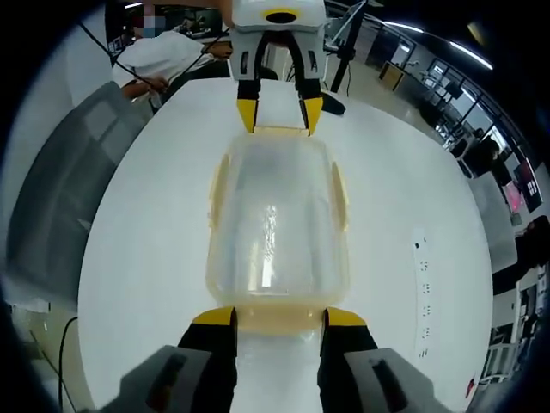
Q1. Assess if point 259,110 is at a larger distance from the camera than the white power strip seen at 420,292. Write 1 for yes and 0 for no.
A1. 1

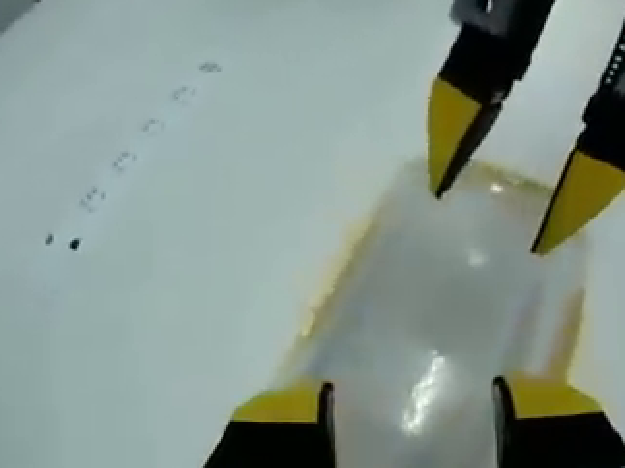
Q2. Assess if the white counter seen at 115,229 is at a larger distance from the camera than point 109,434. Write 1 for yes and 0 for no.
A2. 1

